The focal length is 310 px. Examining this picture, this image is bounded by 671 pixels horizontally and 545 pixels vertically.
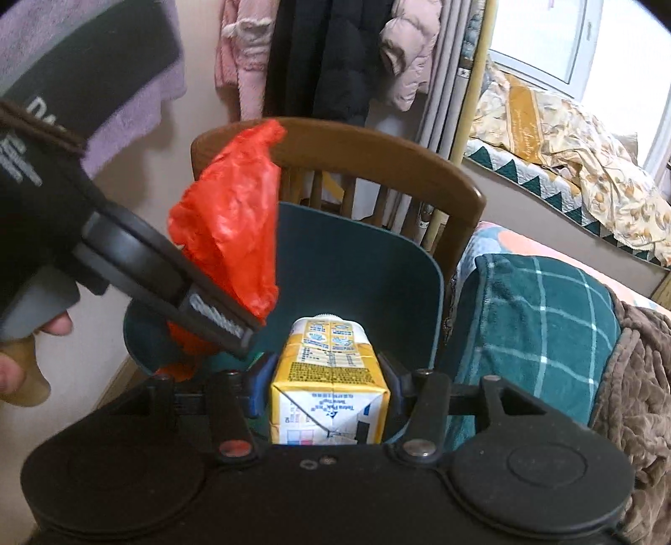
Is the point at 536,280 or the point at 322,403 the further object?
the point at 536,280

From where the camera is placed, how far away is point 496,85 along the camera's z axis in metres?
1.226

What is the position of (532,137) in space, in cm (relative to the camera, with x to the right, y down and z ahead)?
(97.8, -71.3, 113.9)

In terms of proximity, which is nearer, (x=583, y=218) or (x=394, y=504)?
(x=394, y=504)

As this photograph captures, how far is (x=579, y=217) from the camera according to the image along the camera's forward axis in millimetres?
1161

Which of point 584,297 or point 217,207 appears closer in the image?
point 217,207

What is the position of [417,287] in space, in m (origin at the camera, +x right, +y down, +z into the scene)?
(0.088, 0.002, 0.301)

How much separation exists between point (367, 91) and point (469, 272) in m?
0.585

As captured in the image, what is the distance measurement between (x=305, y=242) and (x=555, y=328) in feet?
1.311

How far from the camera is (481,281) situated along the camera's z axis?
0.546 m

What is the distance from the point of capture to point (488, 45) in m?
0.754

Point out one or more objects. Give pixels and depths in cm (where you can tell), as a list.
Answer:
- dark teal bin (360,260): 34.3 cm
- yellow drink carton (329,385): 9.4 cm
- brown throw (637,398)
- teal checked blanket (533,327): 40.2 cm
- wooden chair (377,159): 42.8 cm

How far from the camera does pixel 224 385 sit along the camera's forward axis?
86 millimetres

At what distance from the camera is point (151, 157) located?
739mm

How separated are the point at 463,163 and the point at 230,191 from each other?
4.505 ft

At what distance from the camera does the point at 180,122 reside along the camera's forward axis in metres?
0.797

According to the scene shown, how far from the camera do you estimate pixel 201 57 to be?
0.732m

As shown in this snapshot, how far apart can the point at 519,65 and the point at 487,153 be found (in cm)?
91.3
